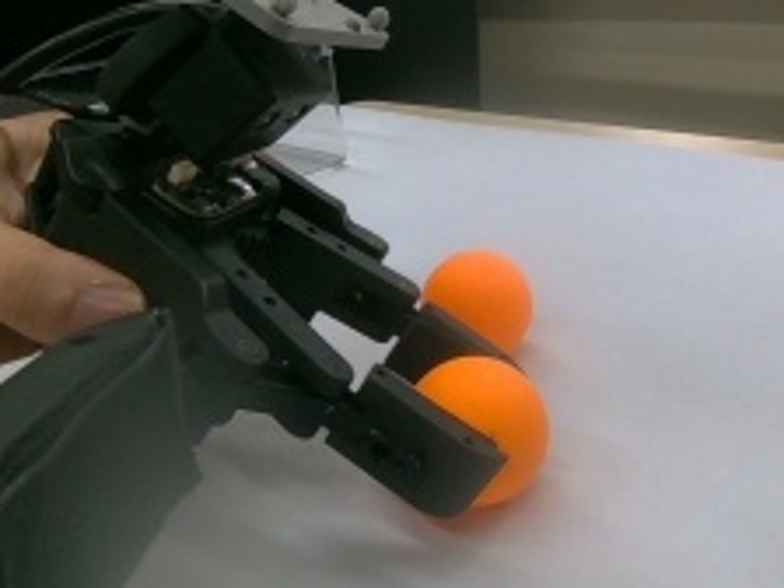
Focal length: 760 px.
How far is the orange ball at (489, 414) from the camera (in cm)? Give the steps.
True size ≈ 3.7 cm
Endpoints: (463, 358), (524, 487)
Apparent size = √((524 − 463)² + (487 − 358)²) = 143 px
Depth = focal length × true size ÷ apparent size = 760 × 3.7 ÷ 143 = 19.7 cm
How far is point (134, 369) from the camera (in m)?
0.079
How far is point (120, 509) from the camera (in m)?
0.077
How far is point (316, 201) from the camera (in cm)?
23.5
